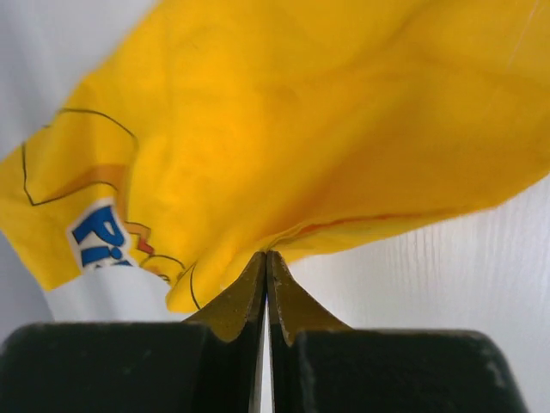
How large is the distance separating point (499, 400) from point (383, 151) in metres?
0.189

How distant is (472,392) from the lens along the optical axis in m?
0.030

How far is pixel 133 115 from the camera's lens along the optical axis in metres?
0.304

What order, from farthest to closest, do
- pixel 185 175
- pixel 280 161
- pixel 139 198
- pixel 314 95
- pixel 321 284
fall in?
pixel 139 198
pixel 185 175
pixel 321 284
pixel 280 161
pixel 314 95

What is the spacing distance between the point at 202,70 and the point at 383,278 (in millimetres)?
201

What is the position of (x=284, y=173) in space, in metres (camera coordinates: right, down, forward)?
(0.007, -0.026, 0.242)

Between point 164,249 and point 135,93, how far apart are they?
14.8 cm

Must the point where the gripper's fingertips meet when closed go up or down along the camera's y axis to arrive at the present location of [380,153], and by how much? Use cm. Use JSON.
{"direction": "up", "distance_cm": 5.4}

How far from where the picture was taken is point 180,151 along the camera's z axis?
0.932 feet

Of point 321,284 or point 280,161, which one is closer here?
point 280,161

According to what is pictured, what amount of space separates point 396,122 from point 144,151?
0.218 m

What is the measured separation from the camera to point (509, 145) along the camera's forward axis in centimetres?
17.0

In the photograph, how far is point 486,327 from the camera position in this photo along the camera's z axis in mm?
213

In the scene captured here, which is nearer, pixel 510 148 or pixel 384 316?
pixel 510 148

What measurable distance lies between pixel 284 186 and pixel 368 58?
0.323ft

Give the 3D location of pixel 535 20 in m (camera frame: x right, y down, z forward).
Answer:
(0.114, -0.083, 0.147)

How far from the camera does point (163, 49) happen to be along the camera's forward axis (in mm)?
258

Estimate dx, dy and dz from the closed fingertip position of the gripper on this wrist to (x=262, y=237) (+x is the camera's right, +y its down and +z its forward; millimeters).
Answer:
(-6, 1, 113)

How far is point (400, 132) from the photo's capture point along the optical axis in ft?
0.644

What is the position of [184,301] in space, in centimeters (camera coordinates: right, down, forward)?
(-8.9, 9.0, 33.0)

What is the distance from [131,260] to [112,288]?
14.0 cm

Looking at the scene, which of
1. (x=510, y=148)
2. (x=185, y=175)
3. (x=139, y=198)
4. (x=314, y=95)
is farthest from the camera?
(x=139, y=198)

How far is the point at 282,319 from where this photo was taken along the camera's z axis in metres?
0.076

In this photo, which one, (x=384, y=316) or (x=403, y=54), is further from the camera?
(x=384, y=316)

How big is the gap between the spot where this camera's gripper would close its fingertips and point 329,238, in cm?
10.0

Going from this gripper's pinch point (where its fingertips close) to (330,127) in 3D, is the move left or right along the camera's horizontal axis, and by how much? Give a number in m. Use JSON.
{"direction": "right", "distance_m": 0.039}

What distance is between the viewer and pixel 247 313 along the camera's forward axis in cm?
8.0
